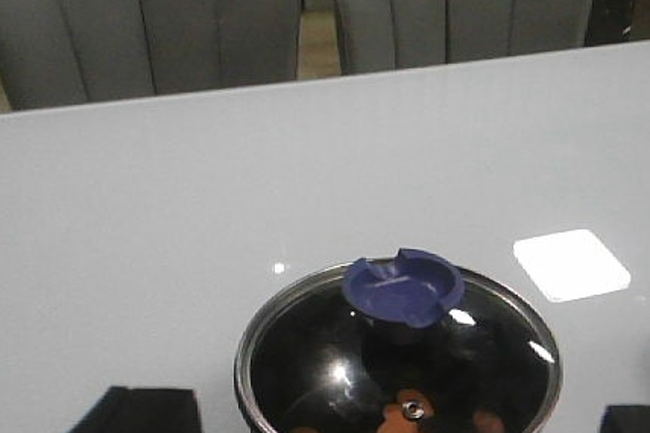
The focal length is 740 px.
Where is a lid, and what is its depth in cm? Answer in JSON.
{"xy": [410, 321], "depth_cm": 35.7}
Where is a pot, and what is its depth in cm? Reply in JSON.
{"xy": [448, 365], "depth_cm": 38.7}
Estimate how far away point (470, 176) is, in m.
0.730
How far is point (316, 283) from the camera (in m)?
0.448
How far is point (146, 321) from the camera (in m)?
0.551
